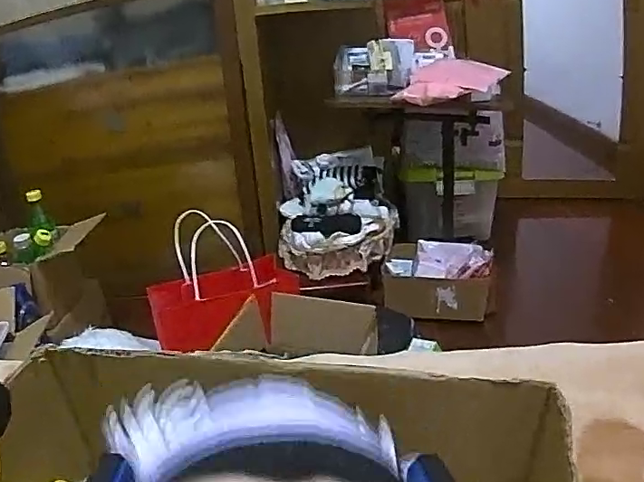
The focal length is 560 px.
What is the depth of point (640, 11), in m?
1.393
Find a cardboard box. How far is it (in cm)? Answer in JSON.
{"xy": [466, 299], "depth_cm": 115.7}
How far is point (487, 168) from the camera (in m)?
1.412
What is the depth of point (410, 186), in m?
1.455
